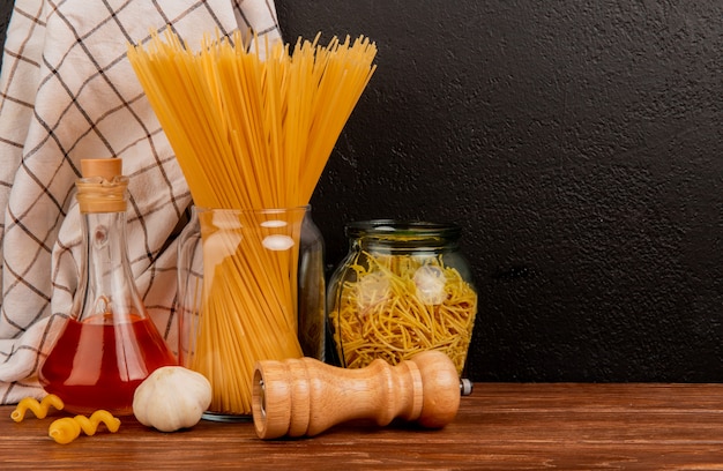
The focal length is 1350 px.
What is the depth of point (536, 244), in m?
1.11
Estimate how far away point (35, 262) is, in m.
1.05
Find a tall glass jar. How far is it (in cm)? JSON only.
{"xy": [248, 297], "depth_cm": 94.6}
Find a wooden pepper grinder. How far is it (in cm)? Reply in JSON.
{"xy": [351, 394], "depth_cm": 90.6}
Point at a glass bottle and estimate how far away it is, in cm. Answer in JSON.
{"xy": [104, 308], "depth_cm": 96.6}
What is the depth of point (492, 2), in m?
1.10
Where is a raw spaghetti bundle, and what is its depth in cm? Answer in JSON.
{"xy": [246, 176], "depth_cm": 93.3}
